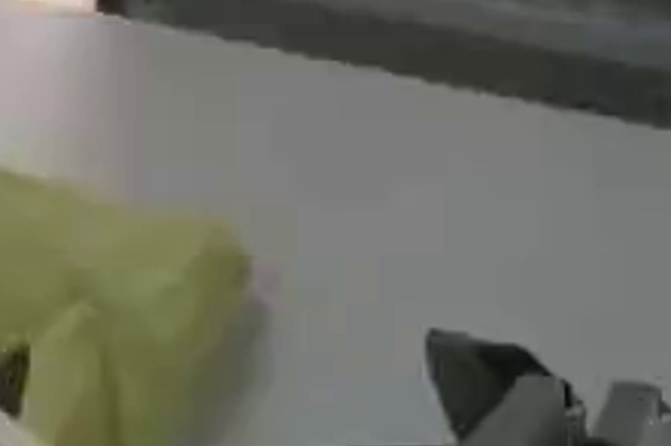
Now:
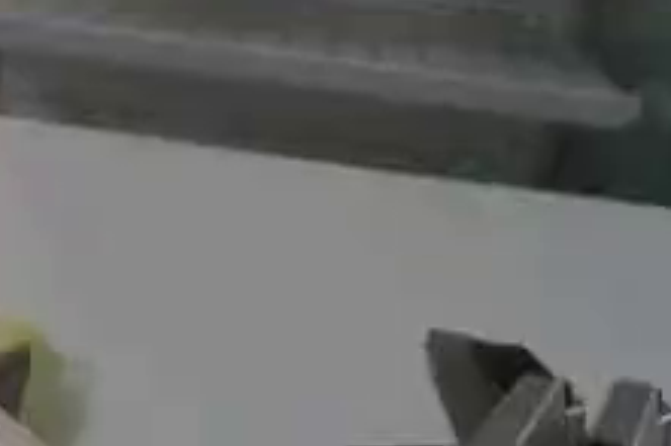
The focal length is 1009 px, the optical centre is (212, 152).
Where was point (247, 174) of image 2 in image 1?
[422, 98]
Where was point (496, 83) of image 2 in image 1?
[662, 36]
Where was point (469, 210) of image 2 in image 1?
[666, 154]
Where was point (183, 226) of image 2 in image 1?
[361, 143]
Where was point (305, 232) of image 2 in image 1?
[491, 160]
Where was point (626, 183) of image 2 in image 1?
out of view
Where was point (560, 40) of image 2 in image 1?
out of view
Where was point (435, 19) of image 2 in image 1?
out of view
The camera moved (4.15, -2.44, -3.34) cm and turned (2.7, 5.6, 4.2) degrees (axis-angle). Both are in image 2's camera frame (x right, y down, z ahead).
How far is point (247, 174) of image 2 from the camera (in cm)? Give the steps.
Match in image 1: (422, 98)
Lens distortion: small
Without the rotation = (422, 98) rotated by (-2.7, -5.6, -4.2) degrees = (318, 135)
Disparity in x = 318 - 247 = 71 px
Pixels from centre = 318 - 212 = 106 px
Depth = (focal length * move right - pixels from centre * move ahead) / disparity = (1009 * 4.15 - 106 * (-3.34)) / 71 = (4187.35 - (-354.04)) / 71 = 4541.39 / 71 = 64.0 cm
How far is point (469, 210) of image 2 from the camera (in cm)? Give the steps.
Match in image 1: (666, 154)
Lens distortion: small
Without the rotation = (666, 154) rotated by (-2.7, -5.6, -4.2) degrees = (553, 172)
Disparity in x = 553 - 469 = 84 px
Pixels from centre = 553 - 212 = 341 px
Depth = (focal length * move right - pixels from centre * move ahead) / disparity = (1009 * 4.15 - 341 * (-3.34)) / 84 = (4187.35 - (-1138.94)) / 84 = 5326.29 / 84 = 63.4 cm
